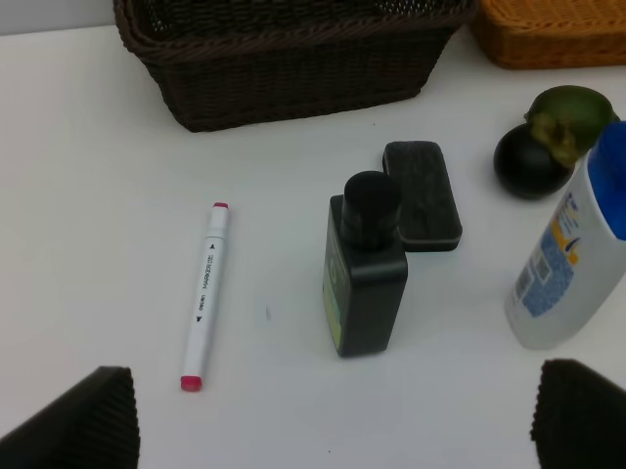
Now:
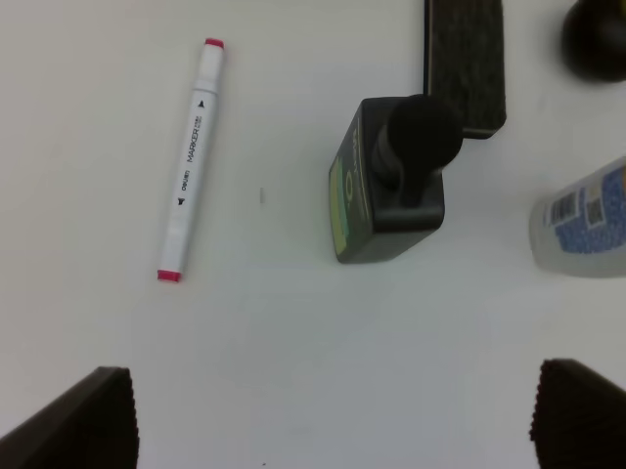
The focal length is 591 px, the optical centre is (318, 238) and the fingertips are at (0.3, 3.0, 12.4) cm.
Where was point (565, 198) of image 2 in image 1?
[522, 273]
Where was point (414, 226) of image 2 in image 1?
[384, 279]
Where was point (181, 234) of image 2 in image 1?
[200, 344]
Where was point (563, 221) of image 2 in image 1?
[526, 291]
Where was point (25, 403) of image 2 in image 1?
out of view
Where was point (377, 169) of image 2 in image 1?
[347, 237]
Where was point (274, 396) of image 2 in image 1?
out of view
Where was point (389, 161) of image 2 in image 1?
[351, 219]
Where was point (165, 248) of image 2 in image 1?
[187, 357]
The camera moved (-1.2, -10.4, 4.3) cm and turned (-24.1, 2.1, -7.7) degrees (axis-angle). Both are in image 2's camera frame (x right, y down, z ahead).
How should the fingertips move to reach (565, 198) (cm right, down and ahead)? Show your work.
Match in image 1: (522, 273)
Lens distortion: small
Without the rotation = (522, 273) rotated by (24.1, -2.1, 7.7) degrees = (519, 45)
Disparity in y = 45 − 198 = -153 px
Pixels from centre = 45 − 238 = -193 px
Depth = (focal length × move down − pixels from centre × move ahead) / disparity = (591 × (-10.4) − (-193) × 4.3) / (-153) = (-6146.4 − (-829.9)) / (-153) = -5316.5 / (-153) = 34.7 cm
Right of the camera ≈ 14.4 cm
Down from the camera ≈ -2.3 cm
Offset = (right, down, depth) − fingertips = (14.4, -2.3, 34.7) − (0.3, 3.0, 12.4) = (14.1, -5.3, 22.3) cm
Between the fingers? no
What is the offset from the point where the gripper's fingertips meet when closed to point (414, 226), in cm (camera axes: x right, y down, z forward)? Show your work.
Match in image 1: (384, 279)
Lens distortion: small
Without the rotation = (384, 279) rotated by (24.1, -2.1, 7.7) degrees = (376, 30)
Disparity in y = 30 − 226 = -196 px
Pixels from centre = 30 − 238 = -208 px
Depth = (focal length × move down − pixels from centre × move ahead) / disparity = (591 × (-10.4) − (-208) × 4.3) / (-196) = (-6146.4 − (-894.4)) / (-196) = -5252 / (-196) = 26.8 cm
Right of the camera = (x − centre x) × depth / focal length = (414 − 318) × 26.8 / 591 = 4.4 cm
Down from the camera = (y − centre y) × depth / focal length = (226 − 238) × 26.8 / 591 = -0.5 cm
Offset = (right, down, depth) − fingertips = (4.4, -0.5, 26.8) − (0.3, 3.0, 12.4) = (4.1, -3.5, 14.4) cm
Between the fingers? no
